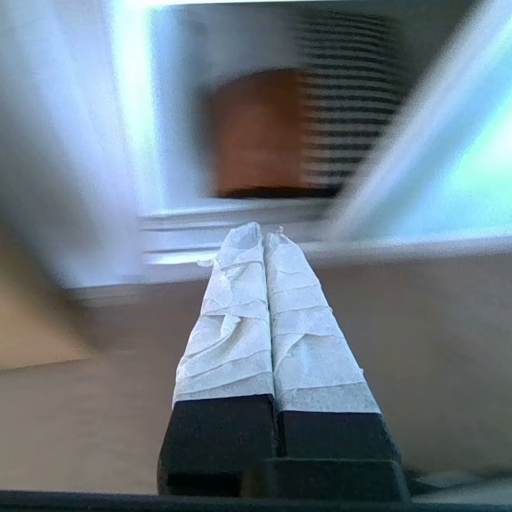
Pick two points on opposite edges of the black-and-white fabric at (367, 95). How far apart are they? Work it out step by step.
True size ≈ 17.5 cm
Opposite edges: (305, 99), (402, 94)
Apparent size = √((402 − 305)² + (99 − 94)²) = 97 px
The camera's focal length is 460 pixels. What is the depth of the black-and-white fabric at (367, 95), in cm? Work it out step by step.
Depth = focal length × true size / apparent size = 460 × 17.5 / 97 = 83.0 cm
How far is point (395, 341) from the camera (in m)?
0.862
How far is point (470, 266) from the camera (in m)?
0.927
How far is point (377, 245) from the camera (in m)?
0.816
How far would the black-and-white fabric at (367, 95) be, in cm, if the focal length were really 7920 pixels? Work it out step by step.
Depth = focal length × true size / apparent size = 7920 × 17.5 / 97 = 1428.9 cm
